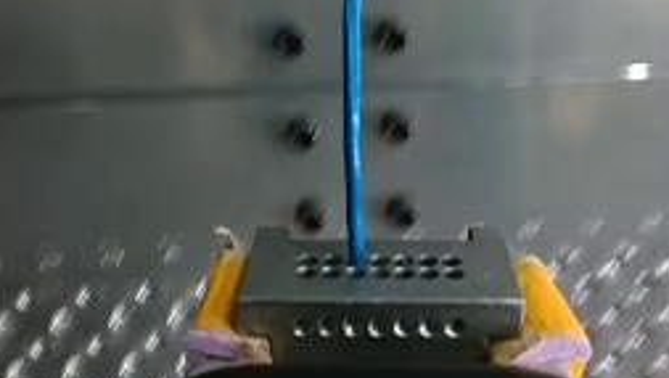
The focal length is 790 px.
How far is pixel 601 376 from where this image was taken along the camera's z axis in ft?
0.92

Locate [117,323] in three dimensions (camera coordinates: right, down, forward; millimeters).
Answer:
(-72, 45, 272)

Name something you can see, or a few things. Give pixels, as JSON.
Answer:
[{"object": "connector", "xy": [376, 292]}, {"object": "blue cable", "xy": [355, 22]}]

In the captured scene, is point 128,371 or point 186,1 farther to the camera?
point 128,371

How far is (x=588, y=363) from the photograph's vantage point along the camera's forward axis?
275 millimetres

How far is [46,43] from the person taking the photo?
0.767 feet

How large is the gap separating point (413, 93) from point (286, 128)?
4.0 centimetres

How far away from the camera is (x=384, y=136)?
244mm

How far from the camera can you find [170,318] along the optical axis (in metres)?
0.27

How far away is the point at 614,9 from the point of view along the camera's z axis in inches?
8.96

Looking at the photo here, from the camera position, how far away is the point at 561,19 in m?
0.23

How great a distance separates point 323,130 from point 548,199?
7.5 centimetres

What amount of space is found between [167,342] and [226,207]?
0.06m

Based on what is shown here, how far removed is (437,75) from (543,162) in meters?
0.04

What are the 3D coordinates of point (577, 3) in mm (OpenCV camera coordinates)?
(71, -54, 227)

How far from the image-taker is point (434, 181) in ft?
0.82
